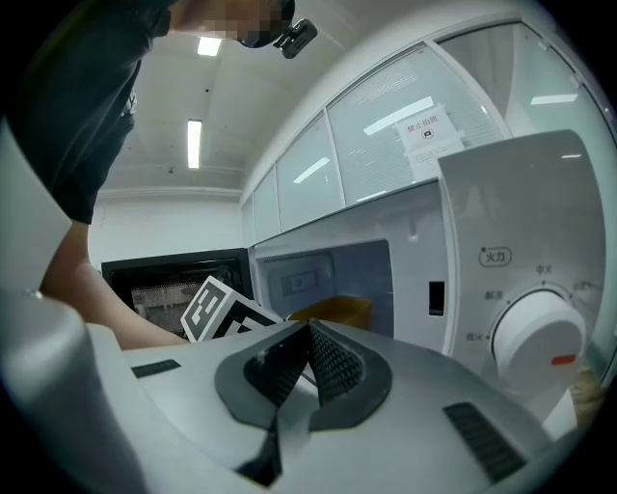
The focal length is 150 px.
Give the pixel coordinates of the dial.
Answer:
[535, 339]

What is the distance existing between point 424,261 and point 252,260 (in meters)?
0.31

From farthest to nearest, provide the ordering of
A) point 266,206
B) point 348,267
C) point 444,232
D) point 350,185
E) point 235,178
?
point 235,178 > point 266,206 > point 350,185 > point 348,267 > point 444,232

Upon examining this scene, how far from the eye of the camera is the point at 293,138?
1516 mm

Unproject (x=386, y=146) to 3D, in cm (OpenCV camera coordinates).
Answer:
(48.9, -66.4, 76.0)

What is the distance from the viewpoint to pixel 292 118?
1529 mm

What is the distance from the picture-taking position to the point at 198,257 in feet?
0.83

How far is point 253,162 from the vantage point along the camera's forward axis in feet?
8.86

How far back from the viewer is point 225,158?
3.01 m

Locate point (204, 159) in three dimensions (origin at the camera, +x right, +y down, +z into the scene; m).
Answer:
(-2.520, -2.179, 2.762)

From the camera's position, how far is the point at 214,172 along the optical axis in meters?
3.10

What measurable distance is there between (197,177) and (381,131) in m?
4.03

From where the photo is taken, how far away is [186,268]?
0.24 meters

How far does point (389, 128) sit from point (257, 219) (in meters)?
2.45

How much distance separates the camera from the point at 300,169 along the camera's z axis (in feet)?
4.91

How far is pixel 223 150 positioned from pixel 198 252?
12.544 feet

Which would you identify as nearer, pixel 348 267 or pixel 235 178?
pixel 348 267
